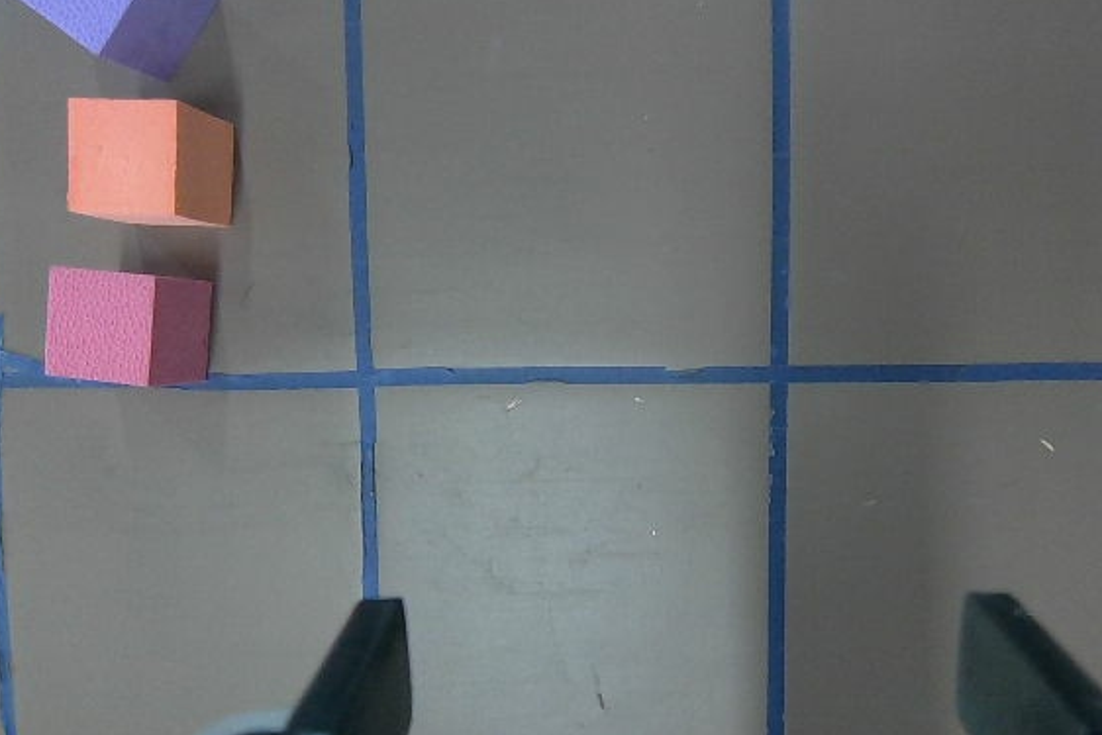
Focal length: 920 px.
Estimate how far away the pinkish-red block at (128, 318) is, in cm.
49.9
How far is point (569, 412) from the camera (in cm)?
53.0
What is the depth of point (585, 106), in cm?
51.2
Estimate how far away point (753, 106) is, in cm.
50.5
